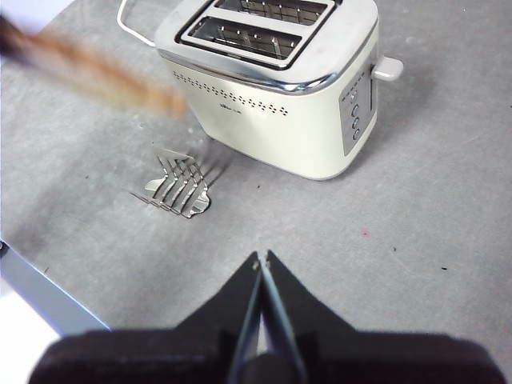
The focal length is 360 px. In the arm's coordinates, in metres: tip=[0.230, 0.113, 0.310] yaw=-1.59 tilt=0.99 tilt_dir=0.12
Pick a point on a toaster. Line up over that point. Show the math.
Toaster: at (276, 75)
Going straight down, the gripper lands: below the picture
Gap right in the picture ~ -0.009 m
Gap up in the picture ~ 0.244 m
Picture right, in the arm's axes = (cos(yaw), sin(yaw)) = (cos(-1.59), sin(-1.59)) = (-0.019, -1.000)
Picture up, in the arm's axes = (-sin(yaw), cos(yaw)) = (1.000, -0.019)
Move = gap right * picture right + gap up * picture up = -0.009 * (-0.019, -1.000) + 0.244 * (1.000, -0.019) = (0.244, 0.004) m
Target = tip + move = (0.230, 0.113) + (0.244, 0.004) = (0.474, 0.117) m
Length of the move = sqrt(0.244**2 + 0.004**2) = 0.244 m
Lined up before moving (within 0.02 m)? 0.244 >= 0.02, so no
